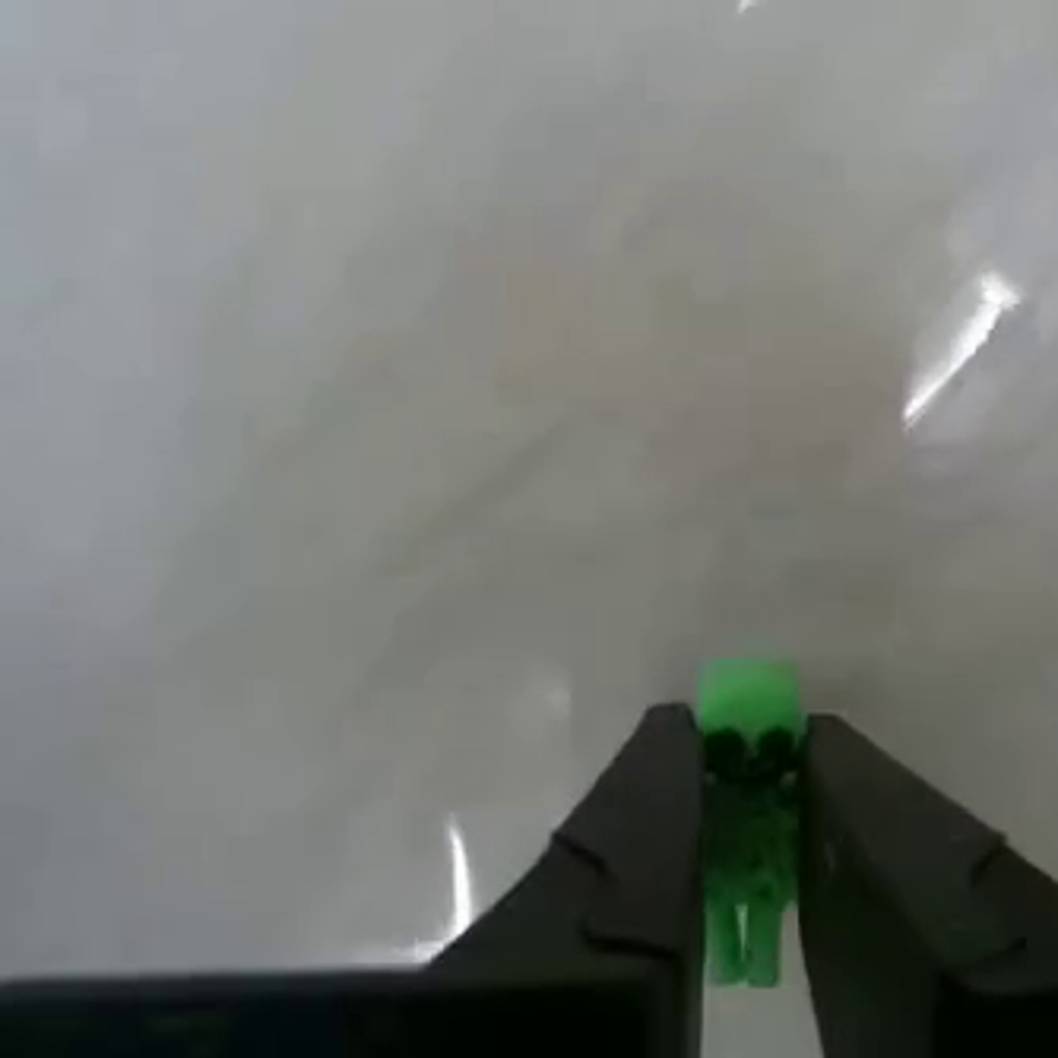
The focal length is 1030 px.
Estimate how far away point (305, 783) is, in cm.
12.2
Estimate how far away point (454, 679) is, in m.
0.118
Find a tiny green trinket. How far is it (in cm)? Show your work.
Pixel: (739, 790)
Endpoints: (748, 659), (762, 985)
Size in pixels = sqrt((762 - 748)^2 + (985 - 659)^2) = 326 px
True size: about 3.5 cm
Distance = focal length * true size / size in pixels = 1030 * 3.5 / 326 = 11.1 cm
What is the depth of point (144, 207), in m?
0.111
